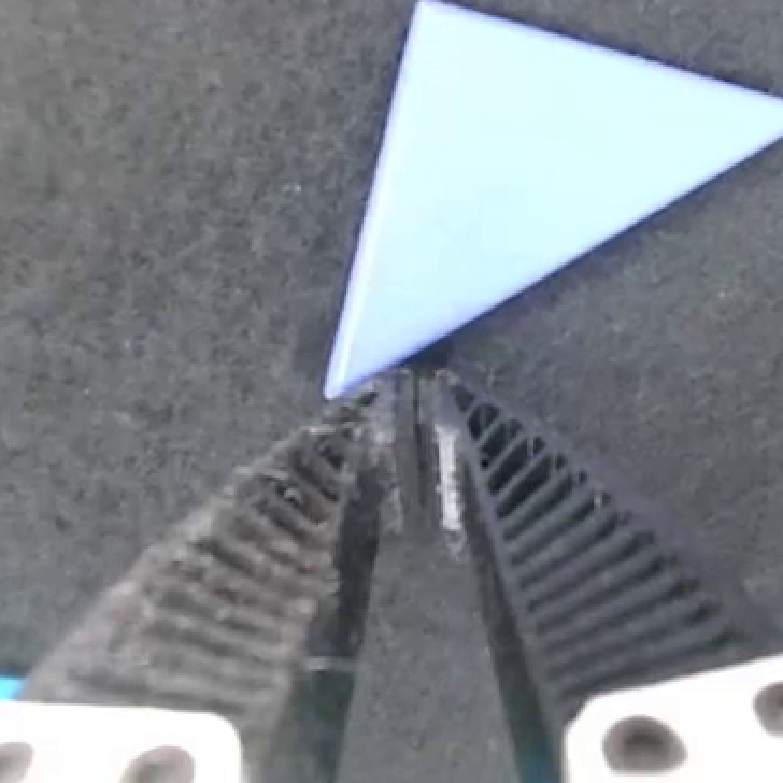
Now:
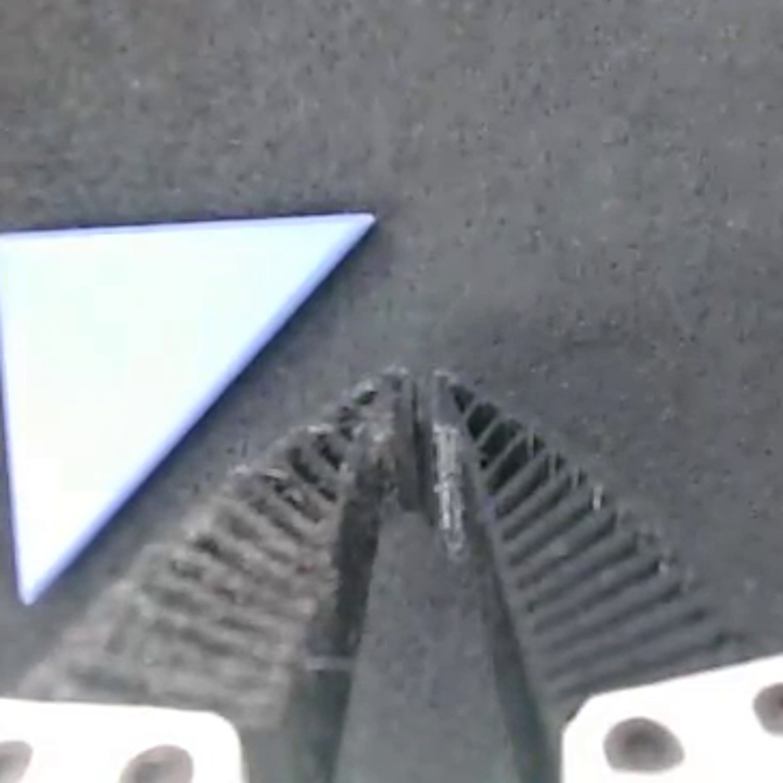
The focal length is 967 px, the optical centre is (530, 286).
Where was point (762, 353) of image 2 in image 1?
out of view
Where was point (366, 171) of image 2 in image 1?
out of view
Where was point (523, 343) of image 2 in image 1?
out of view
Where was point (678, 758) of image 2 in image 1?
on the gripper
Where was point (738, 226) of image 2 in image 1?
out of view
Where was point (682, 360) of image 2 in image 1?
out of view
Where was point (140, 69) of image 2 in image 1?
out of view
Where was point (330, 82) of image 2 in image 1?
out of view
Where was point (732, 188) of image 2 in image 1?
out of view
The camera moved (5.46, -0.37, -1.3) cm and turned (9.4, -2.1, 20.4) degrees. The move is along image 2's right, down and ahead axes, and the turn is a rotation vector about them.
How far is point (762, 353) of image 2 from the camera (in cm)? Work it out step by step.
In image 1: out of view, so can't triangulate
Estimated depth ≈ 15.1 cm
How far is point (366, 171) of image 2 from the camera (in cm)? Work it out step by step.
In image 1: out of view, so can't triangulate
Estimated depth ≈ 14.0 cm
